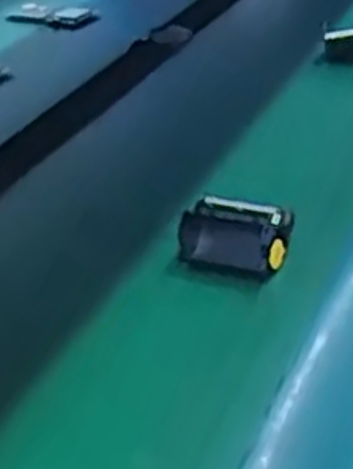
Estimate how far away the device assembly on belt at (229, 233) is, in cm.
65.6
